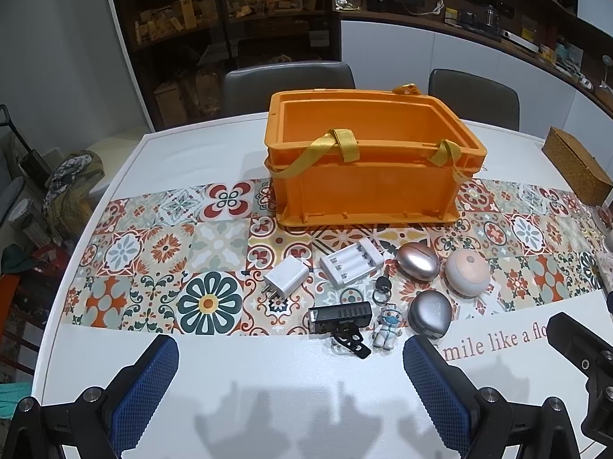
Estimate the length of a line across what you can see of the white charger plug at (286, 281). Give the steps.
Real size ≈ 3.9 cm
Opposite edges: (273, 268), (295, 290)
Apparent size = √((295 - 273)² + (290 - 268)²) = 31 px
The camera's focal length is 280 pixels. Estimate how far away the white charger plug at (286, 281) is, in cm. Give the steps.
Distance from the camera = focal length · real size / apparent size = 280 · 3.9 / 31 = 35.2 cm
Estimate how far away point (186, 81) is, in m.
1.015
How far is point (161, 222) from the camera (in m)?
0.451
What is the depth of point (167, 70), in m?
1.040
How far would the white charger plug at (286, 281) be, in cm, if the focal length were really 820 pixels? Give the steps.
Distance from the camera = focal length · real size / apparent size = 820 · 3.9 / 31 = 103.2 cm
